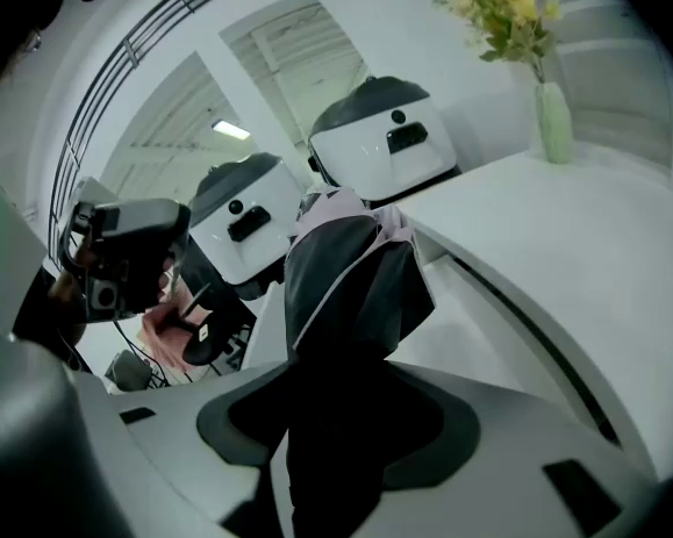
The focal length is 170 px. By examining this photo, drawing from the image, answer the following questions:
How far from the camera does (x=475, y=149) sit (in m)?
0.605

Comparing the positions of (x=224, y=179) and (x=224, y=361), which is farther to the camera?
(x=224, y=361)

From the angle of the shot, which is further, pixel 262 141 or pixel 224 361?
pixel 224 361

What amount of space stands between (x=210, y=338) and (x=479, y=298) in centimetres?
138.7

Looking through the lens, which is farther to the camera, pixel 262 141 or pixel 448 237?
pixel 262 141

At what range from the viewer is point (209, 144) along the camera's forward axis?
7.719 feet

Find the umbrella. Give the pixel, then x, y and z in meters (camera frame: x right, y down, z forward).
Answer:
[350, 282], at (0.007, 0.007, 0.084)

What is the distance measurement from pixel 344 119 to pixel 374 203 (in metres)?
0.339

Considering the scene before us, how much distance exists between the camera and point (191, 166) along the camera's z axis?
100.17 inches

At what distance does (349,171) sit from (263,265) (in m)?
0.526

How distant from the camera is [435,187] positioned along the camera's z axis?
0.277 meters

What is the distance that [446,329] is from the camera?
0.753 feet

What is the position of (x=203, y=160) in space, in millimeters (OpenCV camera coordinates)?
(-2655, -2196, 2682)

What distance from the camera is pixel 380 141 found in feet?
1.764

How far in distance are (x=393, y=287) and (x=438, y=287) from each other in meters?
0.254

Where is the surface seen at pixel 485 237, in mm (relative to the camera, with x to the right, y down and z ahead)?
(144, -31, 139)

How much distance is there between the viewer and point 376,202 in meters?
0.670

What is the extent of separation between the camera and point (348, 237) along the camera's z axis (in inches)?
3.65
